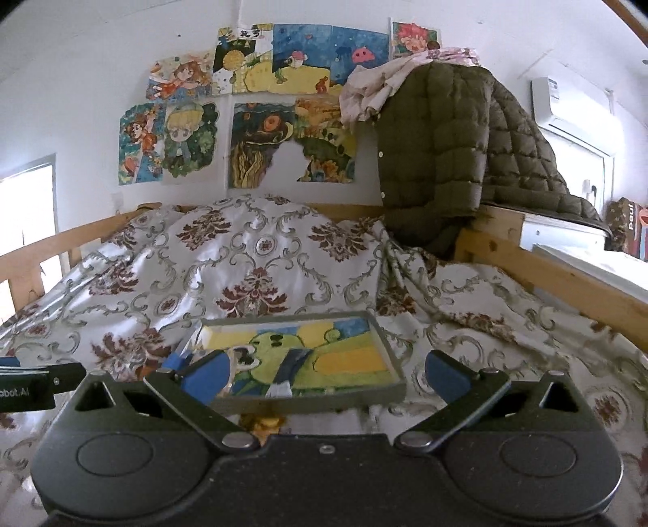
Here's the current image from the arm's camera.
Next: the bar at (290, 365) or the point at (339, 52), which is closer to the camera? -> The bar at (290, 365).
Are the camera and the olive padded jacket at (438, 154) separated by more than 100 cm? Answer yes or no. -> No.
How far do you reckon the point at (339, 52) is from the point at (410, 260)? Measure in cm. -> 99.2 cm.
